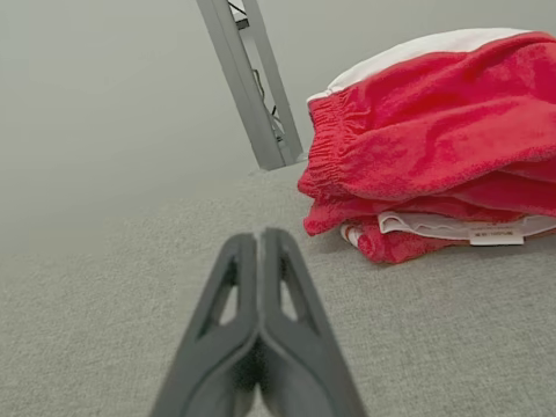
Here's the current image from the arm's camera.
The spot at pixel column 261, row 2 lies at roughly 26.0 inches from the camera.
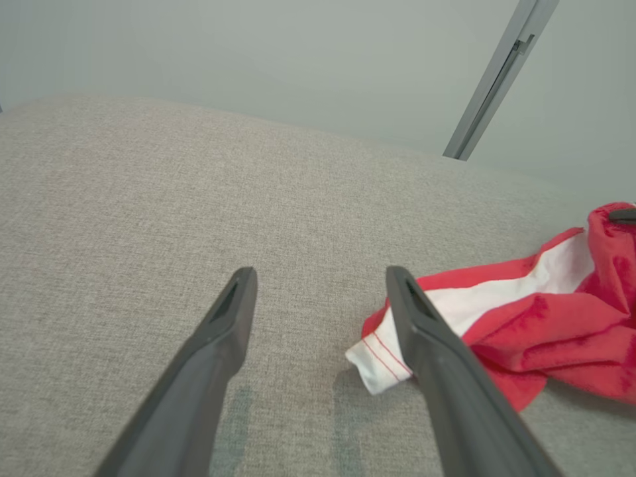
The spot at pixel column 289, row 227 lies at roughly 9.0 inches from the camera.
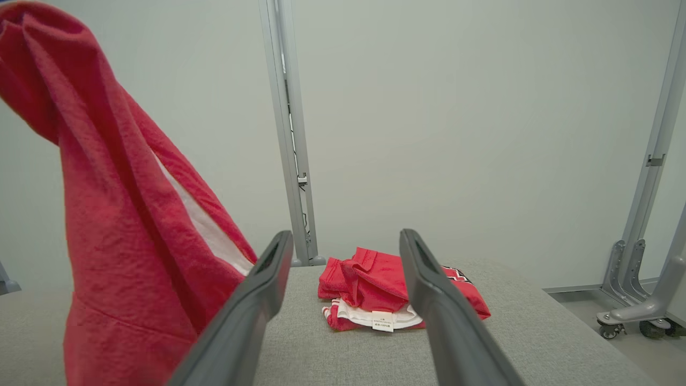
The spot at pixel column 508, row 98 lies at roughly 25.9 inches from the camera.
